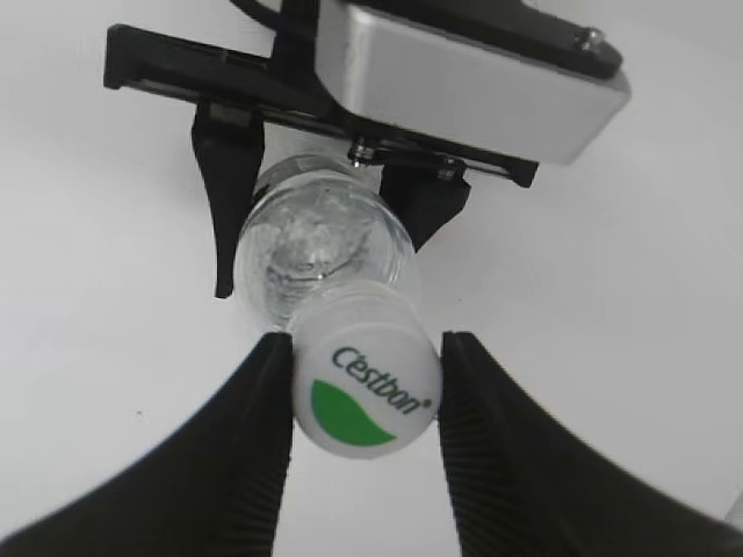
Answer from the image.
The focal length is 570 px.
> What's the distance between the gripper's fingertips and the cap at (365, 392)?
0.005 m
